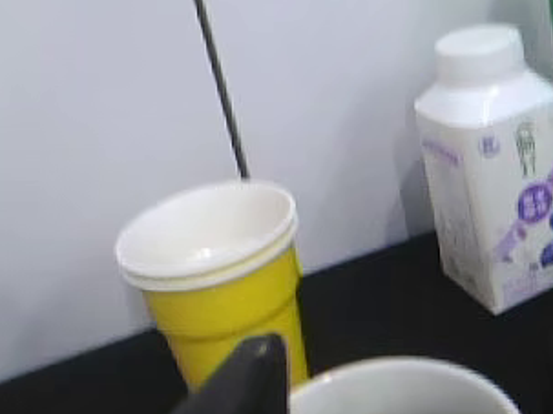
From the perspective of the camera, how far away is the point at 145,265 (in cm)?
35.6

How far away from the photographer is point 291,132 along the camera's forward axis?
1.471 ft

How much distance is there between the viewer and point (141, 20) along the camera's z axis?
410mm

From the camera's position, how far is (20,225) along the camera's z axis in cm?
43.0

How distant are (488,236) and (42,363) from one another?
0.222 m

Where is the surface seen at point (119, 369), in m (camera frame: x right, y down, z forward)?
(-0.071, 0.075, 0.435)

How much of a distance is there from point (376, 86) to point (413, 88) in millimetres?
20

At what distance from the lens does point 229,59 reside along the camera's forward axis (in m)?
0.427

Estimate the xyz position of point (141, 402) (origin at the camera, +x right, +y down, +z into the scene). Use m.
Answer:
(-0.057, 0.084, 0.407)

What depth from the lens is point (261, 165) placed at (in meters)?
0.451

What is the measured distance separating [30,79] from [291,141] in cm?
12.3

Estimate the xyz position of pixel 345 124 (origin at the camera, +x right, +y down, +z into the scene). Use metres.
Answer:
(0.035, -0.042, 0.456)

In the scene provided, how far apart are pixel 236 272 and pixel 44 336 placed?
15.0 centimetres

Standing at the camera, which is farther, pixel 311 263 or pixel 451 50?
pixel 311 263

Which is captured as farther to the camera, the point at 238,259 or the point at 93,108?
the point at 93,108

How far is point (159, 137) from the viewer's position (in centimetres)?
43.1

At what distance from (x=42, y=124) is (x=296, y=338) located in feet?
0.492

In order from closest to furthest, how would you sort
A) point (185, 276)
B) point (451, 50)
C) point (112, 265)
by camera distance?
point (185, 276) → point (451, 50) → point (112, 265)

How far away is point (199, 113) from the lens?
432mm

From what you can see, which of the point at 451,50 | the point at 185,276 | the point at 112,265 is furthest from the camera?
the point at 112,265

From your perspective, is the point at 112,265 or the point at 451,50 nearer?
the point at 451,50

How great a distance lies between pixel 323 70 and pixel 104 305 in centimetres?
15.6

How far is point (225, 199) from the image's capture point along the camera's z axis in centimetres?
39.4
